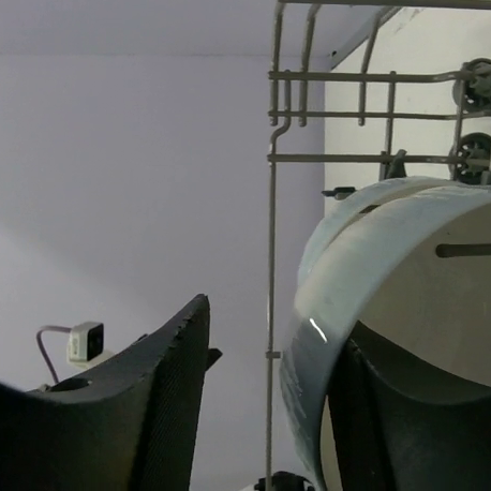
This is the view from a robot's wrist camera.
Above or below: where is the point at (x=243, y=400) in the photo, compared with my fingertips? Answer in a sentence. The point at (x=243, y=400) appears below the fingertips in the photo.
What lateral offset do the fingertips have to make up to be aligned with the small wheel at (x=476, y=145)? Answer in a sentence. It comes to 13.7cm right.
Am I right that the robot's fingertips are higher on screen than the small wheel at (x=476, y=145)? No.
